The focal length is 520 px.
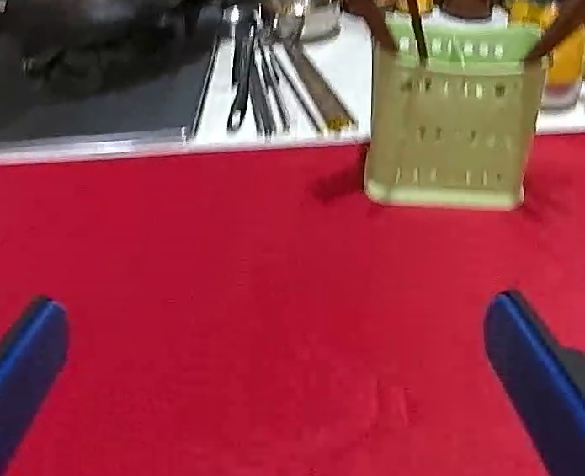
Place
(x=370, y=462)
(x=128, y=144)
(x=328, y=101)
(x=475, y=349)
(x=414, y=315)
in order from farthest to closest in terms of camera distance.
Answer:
(x=328, y=101), (x=128, y=144), (x=414, y=315), (x=475, y=349), (x=370, y=462)

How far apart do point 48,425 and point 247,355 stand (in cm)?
13.5

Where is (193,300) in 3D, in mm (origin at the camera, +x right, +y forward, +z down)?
(-69, 361, 45)

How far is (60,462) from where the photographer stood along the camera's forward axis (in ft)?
0.873

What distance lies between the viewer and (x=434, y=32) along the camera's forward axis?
0.404m

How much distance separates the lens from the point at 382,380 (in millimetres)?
307

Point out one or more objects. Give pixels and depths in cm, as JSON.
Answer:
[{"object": "red cloth", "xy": [277, 308], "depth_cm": 35.3}, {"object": "green perforated utensil holder", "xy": [451, 119], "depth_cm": 37.1}]

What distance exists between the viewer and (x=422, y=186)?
1.379 feet

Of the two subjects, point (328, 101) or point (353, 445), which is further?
point (328, 101)

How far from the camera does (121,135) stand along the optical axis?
1.697 feet

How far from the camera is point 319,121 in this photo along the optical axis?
21.00 inches

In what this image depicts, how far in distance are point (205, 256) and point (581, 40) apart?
0.446 m

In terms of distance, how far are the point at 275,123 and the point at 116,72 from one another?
0.826ft

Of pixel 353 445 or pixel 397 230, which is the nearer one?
pixel 353 445

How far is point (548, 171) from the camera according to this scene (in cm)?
44.7

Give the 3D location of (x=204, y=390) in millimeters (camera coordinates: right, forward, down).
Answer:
(-52, 306, 94)

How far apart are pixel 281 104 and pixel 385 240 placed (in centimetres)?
24.2

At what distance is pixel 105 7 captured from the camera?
19.69 inches
